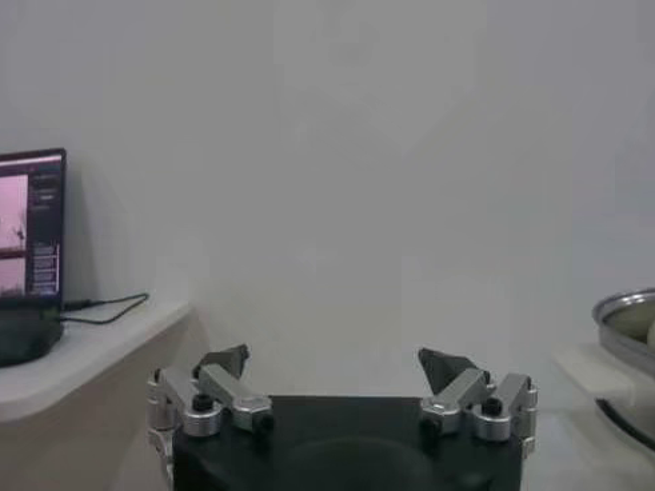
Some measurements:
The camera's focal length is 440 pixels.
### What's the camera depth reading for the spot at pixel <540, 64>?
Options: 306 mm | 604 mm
604 mm

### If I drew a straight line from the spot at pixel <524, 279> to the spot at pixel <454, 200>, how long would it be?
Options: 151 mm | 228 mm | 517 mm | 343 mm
151 mm

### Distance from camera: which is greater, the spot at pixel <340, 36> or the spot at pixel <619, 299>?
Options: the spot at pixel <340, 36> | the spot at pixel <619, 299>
the spot at pixel <340, 36>

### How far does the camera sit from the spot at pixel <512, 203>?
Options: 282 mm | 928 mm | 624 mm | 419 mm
624 mm

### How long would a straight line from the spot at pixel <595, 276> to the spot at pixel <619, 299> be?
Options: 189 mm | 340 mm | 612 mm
189 mm

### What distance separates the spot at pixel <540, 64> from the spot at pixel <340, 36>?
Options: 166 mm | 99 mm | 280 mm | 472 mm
280 mm

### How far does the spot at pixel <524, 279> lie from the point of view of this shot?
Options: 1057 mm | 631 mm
631 mm

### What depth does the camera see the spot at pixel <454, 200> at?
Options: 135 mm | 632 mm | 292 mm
632 mm

